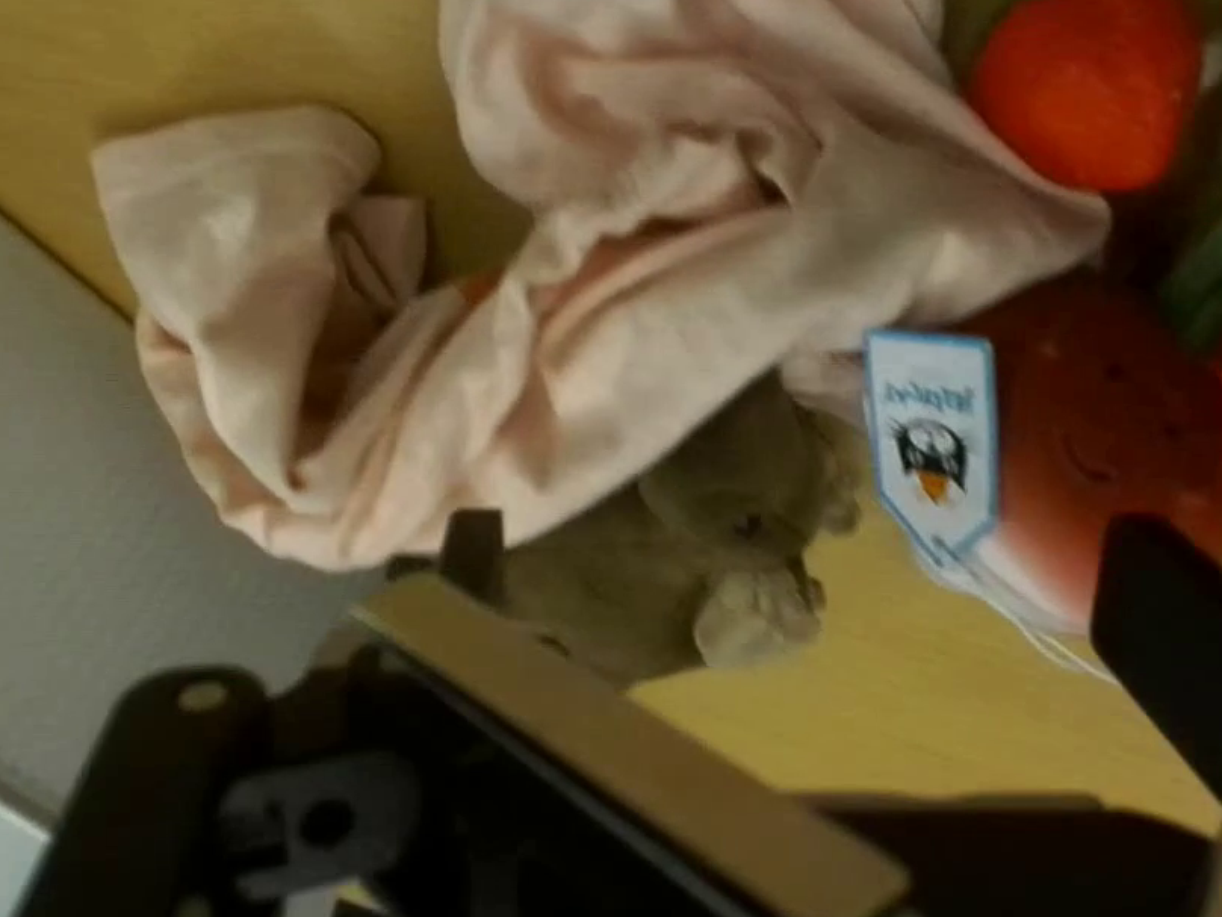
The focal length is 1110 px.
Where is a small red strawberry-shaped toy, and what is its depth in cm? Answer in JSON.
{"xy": [1089, 71], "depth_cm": 22.0}
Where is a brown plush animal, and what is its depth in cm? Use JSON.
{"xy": [622, 584], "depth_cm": 30.8}
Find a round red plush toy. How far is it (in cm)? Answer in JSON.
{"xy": [1119, 433], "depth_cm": 21.7}
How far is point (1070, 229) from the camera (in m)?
0.232
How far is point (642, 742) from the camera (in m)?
0.093
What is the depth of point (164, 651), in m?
0.348
